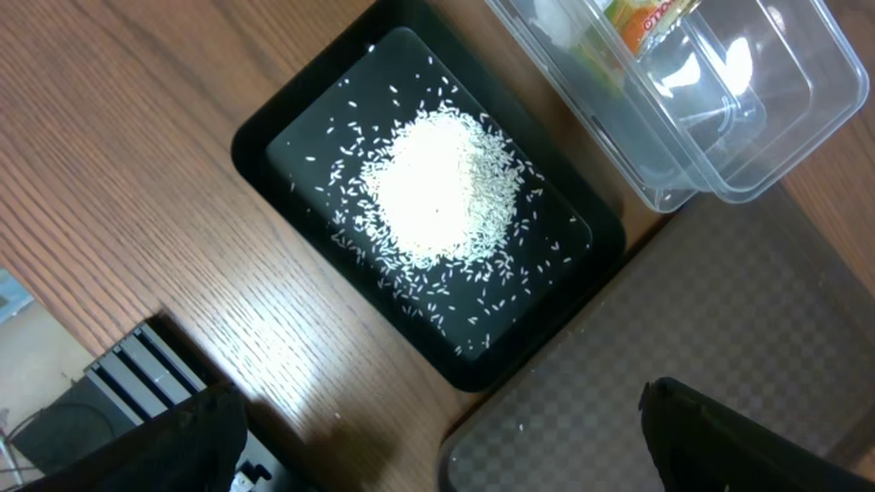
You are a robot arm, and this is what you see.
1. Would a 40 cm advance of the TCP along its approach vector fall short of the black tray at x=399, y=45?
no
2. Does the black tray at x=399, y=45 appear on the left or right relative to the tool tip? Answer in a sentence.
The lateral correction needed for the black tray at x=399, y=45 is to the left.
